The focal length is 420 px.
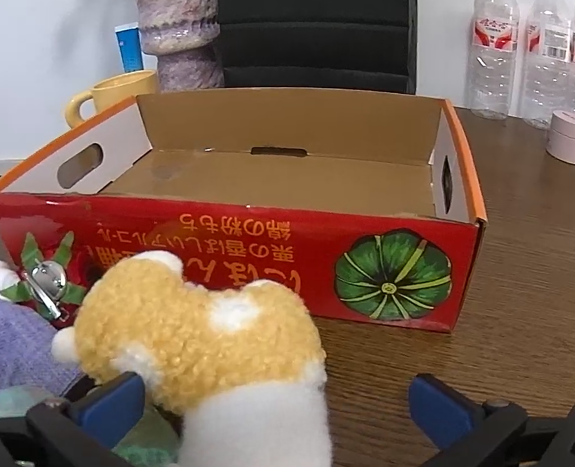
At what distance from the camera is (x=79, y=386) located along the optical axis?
0.575 feet

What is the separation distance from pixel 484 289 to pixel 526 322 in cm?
3.6

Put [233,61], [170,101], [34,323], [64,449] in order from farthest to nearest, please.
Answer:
[233,61] > [170,101] > [34,323] > [64,449]

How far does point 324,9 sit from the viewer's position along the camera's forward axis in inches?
18.17

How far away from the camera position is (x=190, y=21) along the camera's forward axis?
1.793 feet

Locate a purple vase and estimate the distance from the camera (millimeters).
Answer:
(178, 24), 544 millimeters

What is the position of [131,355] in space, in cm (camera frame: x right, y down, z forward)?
(-5.6, 4.3, 13.8)

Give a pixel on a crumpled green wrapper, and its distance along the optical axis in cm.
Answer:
[144,446], 13.8 cm

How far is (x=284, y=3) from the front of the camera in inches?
18.74

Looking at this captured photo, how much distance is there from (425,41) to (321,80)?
0.188 metres

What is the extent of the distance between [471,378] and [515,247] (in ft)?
0.443

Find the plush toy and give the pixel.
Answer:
(212, 350)

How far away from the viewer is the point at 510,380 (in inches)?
7.26

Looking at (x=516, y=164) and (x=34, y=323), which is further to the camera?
(x=516, y=164)

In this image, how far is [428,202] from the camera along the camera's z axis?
0.334 m

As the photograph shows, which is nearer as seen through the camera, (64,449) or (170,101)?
(64,449)

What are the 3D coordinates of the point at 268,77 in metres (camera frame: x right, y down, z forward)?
(-0.025, -0.212, 0.542)

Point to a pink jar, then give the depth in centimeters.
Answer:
[569,145], 40.2 centimeters

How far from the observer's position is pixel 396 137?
38.6 cm

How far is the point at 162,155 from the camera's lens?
1.477ft

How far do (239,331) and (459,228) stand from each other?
105 millimetres
